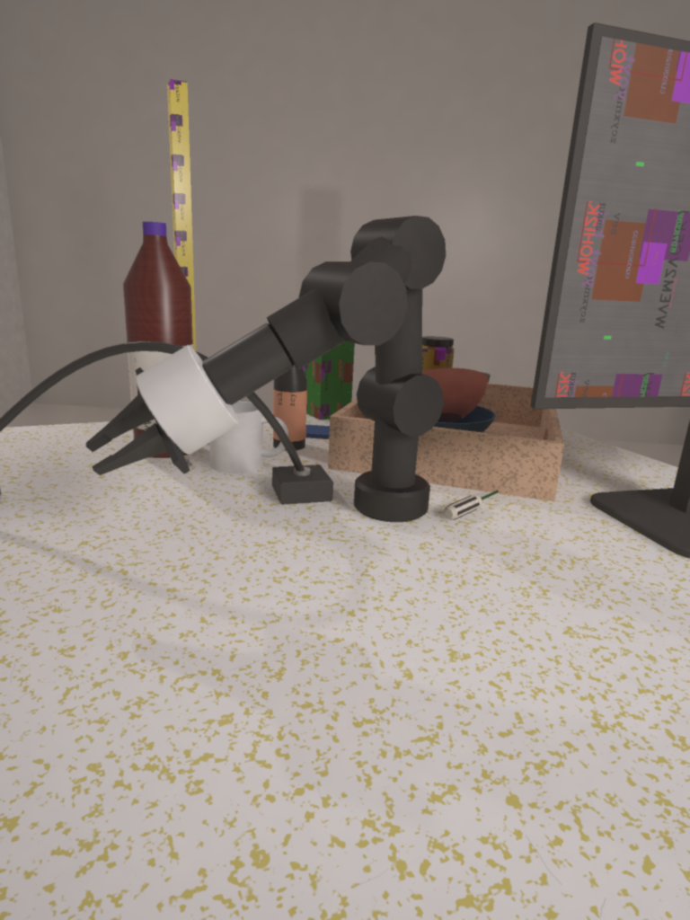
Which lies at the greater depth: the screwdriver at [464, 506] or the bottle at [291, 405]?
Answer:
It's the bottle.
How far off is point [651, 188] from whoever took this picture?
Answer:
It's 0.518 m away.
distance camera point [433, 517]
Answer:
0.646 m from the camera.
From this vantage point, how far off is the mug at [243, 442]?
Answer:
It's roughly 0.745 m from the lens.
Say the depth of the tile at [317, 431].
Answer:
About 0.947 m from the camera.
